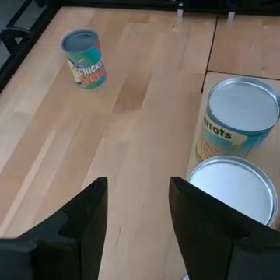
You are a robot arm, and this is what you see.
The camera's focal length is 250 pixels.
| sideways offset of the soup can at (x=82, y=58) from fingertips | Left by 6.4 cm |
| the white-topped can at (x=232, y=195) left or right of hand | Right |
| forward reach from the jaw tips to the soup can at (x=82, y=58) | 35.0 cm |
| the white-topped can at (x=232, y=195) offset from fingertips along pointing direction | 7.8 cm |
